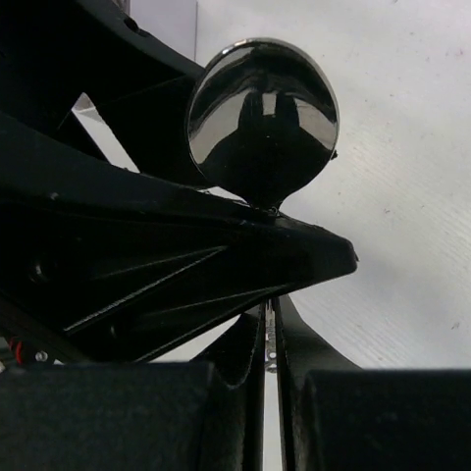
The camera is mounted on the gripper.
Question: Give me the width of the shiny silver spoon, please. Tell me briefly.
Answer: Something like 4.1 cm.

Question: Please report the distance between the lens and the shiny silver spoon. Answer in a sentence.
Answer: It's about 10.1 cm away.

